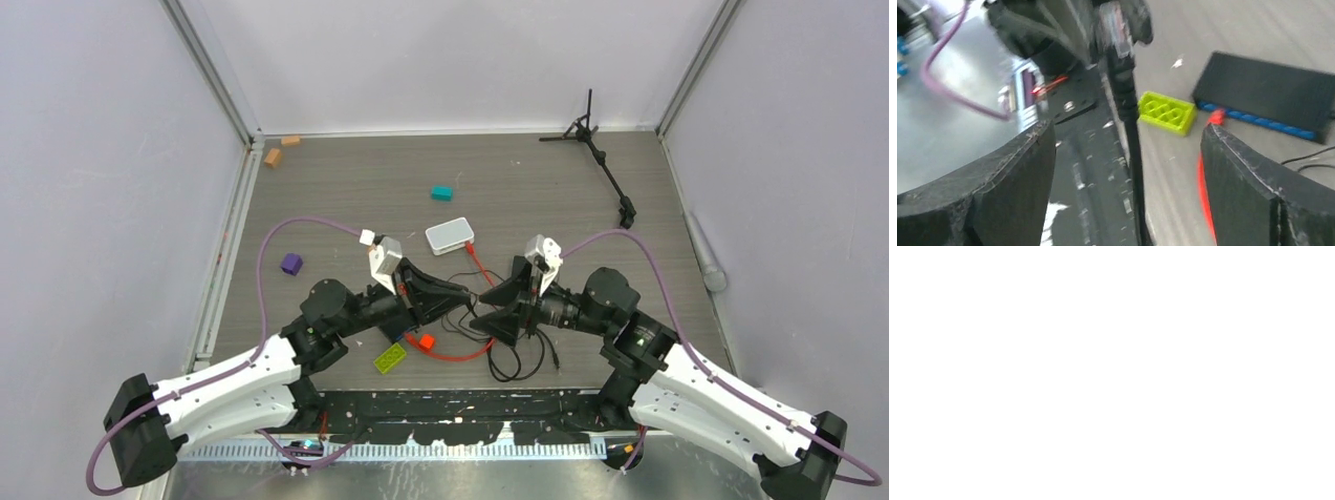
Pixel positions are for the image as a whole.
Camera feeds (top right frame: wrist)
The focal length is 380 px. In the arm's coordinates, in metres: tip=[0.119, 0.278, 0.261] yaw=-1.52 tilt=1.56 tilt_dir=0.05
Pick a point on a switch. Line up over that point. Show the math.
Switch: pixel (1268, 99)
Where the gripper would land: (1127, 130)
Error right in the image ~ 0.065 m
Error up in the image ~ 0.147 m
Image right, in the arm's axes = (cos(yaw), sin(yaw)) = (cos(-1.52), sin(-1.52)) = (0.051, -0.999)
Image up, in the arm's axes = (-sin(yaw), cos(yaw)) = (0.999, 0.051)
Move = error right * image right + error up * image up = 0.065 * (0.051, -0.999) + 0.147 * (0.999, 0.051) = (0.150, -0.057) m
New position = tip + move = (0.119, 0.278) + (0.150, -0.057) = (0.269, 0.221) m
Distance to move = sqrt(0.150**2 + (-0.057)**2) = 0.160 m
Lined up before the move (within 0.02 m)? 0.160 >= 0.02, so no
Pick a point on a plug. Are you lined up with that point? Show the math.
Plug: pixel (1117, 30)
Where the gripper would land: (1127, 130)
Error right in the image ~ 0.012 m, ignoring height (the point only appears left of the landing spot because of the viewpoint)
Error up in the image ~ 0.011 m
Image right, in the arm's axes = (cos(yaw), sin(yaw)) = (cos(-1.52), sin(-1.52)) = (0.051, -0.999)
Image up, in the arm's axes = (-sin(yaw), cos(yaw)) = (0.999, 0.051)
Move = error right * image right + error up * image up = 0.012 * (0.051, -0.999) + 0.011 * (0.999, 0.051) = (0.012, -0.011) m
New position = tip + move = (0.119, 0.278) + (0.012, -0.011) = (0.131, 0.267) m
Distance to move = sqrt(0.012**2 + (-0.011)**2) = 0.016 m
Lined up (within 0.02 m)? 0.016 < 0.02, so yes
